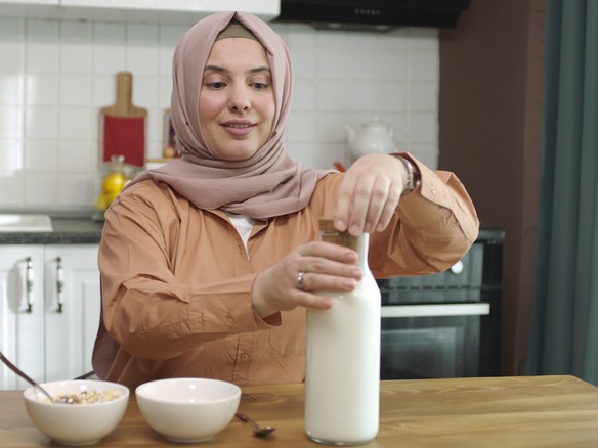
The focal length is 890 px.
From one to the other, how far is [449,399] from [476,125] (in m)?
2.02

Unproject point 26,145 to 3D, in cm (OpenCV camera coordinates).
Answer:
(-94, -27, 304)

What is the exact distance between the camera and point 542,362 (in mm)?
2697

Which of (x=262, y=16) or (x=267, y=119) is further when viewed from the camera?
(x=262, y=16)

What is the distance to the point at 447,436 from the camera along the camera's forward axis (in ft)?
3.52

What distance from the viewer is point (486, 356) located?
111 inches

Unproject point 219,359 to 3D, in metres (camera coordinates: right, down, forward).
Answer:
(-0.13, 0.22, 1.46)

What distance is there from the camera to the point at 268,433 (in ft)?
3.42

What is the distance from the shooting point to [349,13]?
312 centimetres

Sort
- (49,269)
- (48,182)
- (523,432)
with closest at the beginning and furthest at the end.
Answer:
(523,432), (49,269), (48,182)

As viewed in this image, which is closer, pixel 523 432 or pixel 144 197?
pixel 523 432

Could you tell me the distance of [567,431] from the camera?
1.12 meters

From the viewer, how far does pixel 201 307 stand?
3.87 feet

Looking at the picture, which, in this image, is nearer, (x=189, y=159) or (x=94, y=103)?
(x=189, y=159)

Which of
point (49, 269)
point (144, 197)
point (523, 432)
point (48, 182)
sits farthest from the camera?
point (48, 182)

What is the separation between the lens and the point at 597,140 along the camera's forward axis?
8.02ft

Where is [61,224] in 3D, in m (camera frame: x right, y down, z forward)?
(-0.75, 0.00, 2.77)

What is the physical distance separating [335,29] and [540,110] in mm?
860

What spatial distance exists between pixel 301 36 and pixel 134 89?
65 centimetres

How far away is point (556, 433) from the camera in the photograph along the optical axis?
3.63 feet

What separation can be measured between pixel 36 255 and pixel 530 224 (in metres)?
1.51

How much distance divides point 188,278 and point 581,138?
144 centimetres

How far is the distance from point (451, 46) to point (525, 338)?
44.6 inches
